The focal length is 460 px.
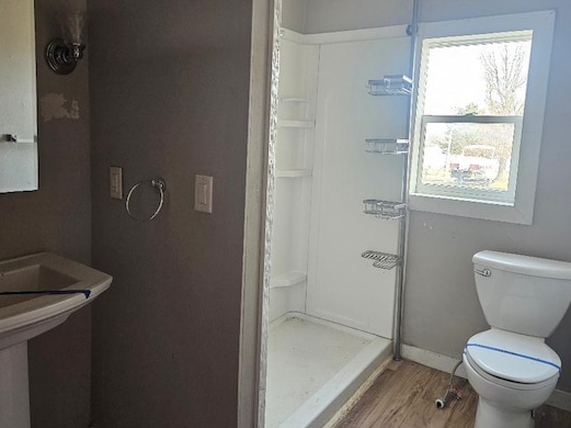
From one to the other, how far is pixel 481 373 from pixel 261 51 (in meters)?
1.55

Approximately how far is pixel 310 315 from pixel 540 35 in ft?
6.81

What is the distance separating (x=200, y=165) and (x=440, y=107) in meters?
1.70

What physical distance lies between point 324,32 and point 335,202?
3.46ft

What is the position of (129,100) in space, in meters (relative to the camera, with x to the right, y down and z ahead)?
(-0.56, -0.40, 1.58)

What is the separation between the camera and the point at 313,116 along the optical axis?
114 inches

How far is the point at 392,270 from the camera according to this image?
276 cm

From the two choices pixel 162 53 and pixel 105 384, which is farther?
pixel 105 384

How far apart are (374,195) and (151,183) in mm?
1557

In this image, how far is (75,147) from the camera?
169 centimetres

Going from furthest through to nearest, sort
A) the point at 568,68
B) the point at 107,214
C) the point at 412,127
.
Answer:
the point at 412,127 > the point at 568,68 > the point at 107,214

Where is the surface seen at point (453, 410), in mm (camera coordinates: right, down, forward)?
(823, 967, 2342)

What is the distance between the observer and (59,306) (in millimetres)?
1213

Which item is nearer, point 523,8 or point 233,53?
point 233,53

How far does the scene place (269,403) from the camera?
217cm

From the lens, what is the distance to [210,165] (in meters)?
1.40

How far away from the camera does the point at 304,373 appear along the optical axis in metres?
2.47

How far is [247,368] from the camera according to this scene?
1.47 m

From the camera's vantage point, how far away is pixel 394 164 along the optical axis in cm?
266

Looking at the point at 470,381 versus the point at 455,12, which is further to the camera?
the point at 455,12

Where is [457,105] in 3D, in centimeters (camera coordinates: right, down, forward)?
(95, -60, 256)

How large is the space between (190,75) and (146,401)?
1200 millimetres

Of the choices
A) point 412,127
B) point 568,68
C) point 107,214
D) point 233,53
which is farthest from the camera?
point 412,127
